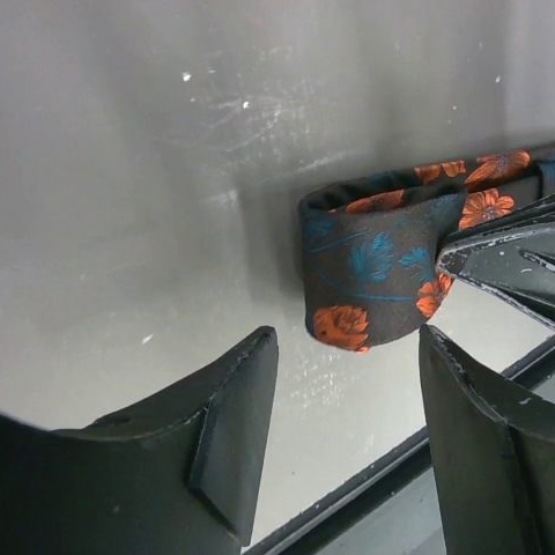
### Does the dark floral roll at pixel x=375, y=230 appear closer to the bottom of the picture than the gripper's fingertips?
No.

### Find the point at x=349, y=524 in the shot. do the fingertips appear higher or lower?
In the shot, the fingertips appear higher than the point at x=349, y=524.

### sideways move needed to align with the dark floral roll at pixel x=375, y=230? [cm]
1.0 cm right, approximately.

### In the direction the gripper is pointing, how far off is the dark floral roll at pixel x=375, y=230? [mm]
36 mm ahead.

